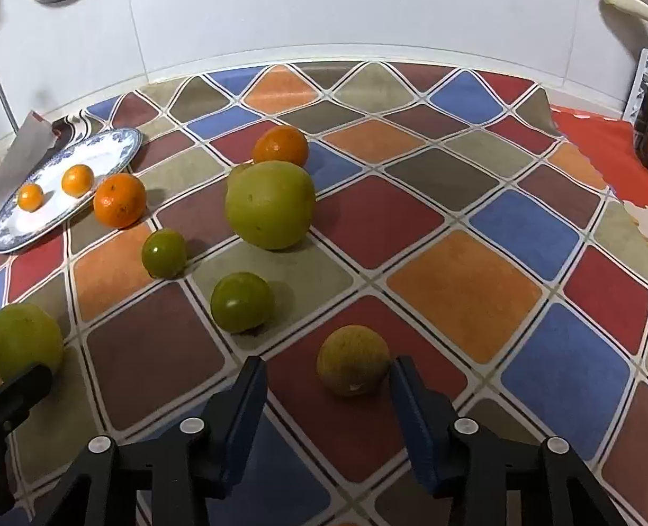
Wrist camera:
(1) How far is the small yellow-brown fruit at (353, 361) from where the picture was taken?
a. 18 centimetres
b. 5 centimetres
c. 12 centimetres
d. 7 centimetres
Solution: c.
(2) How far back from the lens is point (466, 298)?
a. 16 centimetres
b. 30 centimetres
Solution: a.
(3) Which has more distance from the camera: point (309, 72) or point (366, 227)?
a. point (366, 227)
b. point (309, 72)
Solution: b.
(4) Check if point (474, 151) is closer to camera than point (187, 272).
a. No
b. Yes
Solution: a.
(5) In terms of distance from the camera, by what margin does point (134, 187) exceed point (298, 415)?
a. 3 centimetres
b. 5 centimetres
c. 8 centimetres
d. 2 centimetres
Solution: c.
